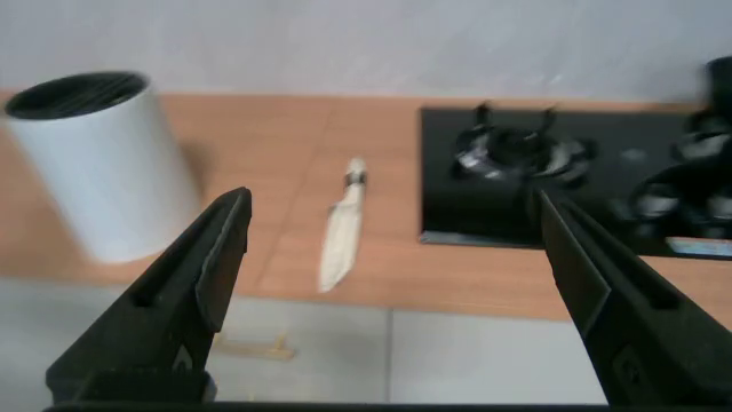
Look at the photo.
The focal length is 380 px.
Can you estimate how wide the knife actually is?
About 0.044 m.
What's the overall length of the holder?
0.231 m or so.
What's the depth to the knife?
Maybe 0.492 m.
How much distance lies between the holder and the knife, point to point?
About 0.279 m apart.
